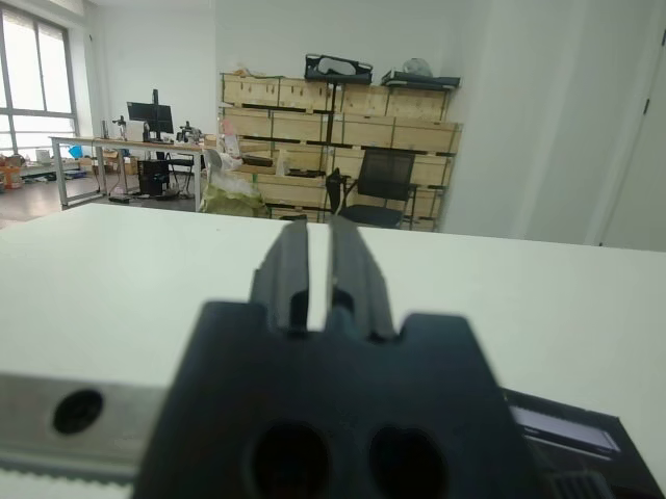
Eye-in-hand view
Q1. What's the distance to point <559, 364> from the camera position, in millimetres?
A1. 259mm.

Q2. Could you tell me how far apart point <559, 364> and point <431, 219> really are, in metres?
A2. 2.490m.

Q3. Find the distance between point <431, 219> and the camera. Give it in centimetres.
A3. 260.2cm.

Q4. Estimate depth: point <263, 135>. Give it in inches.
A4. 101.9in.

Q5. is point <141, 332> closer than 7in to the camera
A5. No.

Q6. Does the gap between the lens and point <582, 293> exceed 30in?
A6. No.

